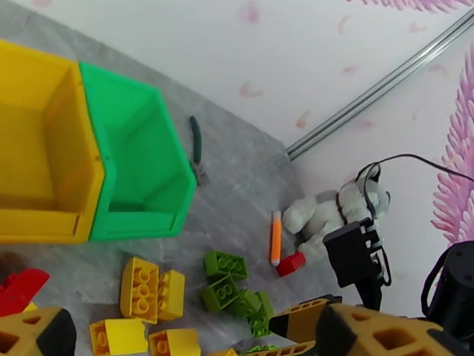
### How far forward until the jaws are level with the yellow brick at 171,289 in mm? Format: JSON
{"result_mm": 161}

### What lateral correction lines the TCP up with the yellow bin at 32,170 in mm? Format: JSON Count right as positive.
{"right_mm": -168}

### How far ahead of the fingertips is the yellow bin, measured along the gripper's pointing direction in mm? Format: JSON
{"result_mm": 203}

